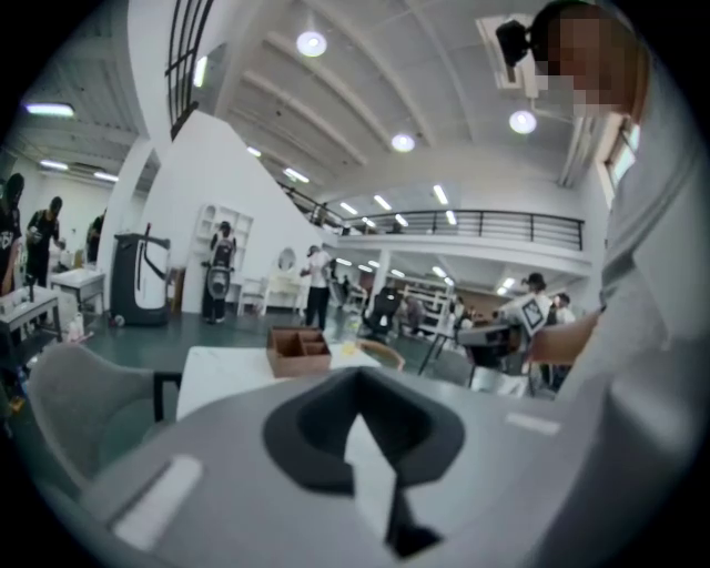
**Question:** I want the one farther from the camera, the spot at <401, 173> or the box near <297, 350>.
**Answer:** The spot at <401, 173>

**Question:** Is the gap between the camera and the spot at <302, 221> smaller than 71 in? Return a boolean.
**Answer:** False

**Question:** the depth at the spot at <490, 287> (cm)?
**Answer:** Approx. 650.6 cm

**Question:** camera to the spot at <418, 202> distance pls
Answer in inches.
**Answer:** Approx. 271.4 in

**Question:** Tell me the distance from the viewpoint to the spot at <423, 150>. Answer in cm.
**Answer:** Approx. 457.2 cm

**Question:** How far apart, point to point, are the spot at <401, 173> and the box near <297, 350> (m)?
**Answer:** Approx. 6.464 m

